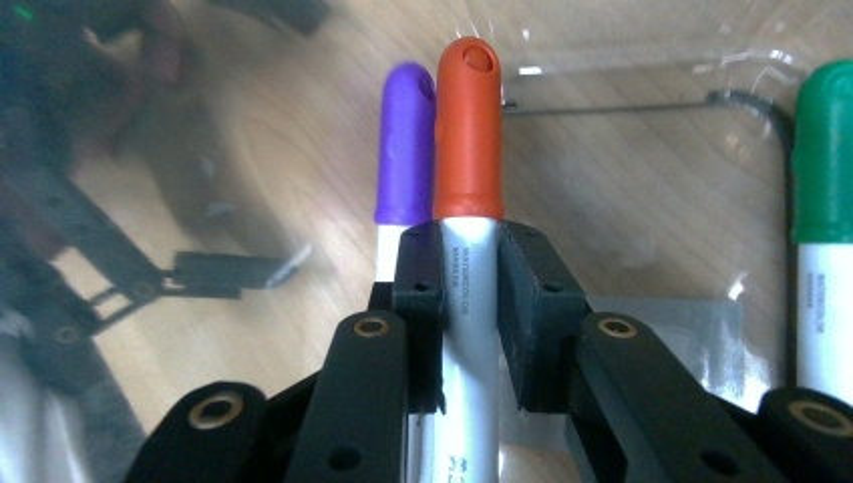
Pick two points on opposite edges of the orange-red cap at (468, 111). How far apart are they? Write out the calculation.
Physical span ≈ 3.9 cm
Opposite edges: (468, 39), (468, 214)
Span in the image = 214 − 39 = 175 px
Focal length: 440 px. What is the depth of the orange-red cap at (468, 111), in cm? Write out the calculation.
Distance = focal length × physical span ÷ span in the image = 440 × 3.9 ÷ 175 = 9.8 cm
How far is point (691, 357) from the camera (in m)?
0.133
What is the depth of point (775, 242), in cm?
12.7
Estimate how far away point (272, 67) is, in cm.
18.1
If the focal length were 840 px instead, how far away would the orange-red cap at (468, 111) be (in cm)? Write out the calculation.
Distance = focal length × physical span ÷ span in the image = 840 × 3.9 ÷ 175 = 18.7 cm
